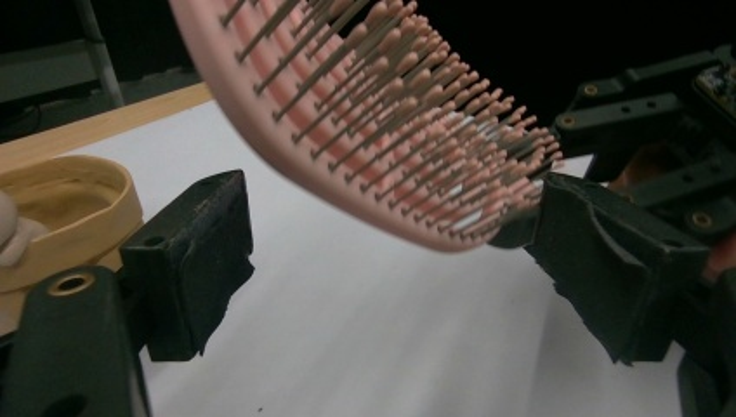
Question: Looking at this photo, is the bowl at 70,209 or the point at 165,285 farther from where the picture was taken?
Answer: the bowl at 70,209

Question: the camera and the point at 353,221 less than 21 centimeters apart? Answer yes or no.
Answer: no

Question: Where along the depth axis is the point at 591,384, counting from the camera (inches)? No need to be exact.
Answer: 8 inches

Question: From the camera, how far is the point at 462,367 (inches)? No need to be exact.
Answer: 8 inches

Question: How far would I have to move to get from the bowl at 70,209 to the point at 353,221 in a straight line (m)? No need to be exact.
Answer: 0.18 meters

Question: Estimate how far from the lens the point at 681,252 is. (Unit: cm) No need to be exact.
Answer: 6 centimeters

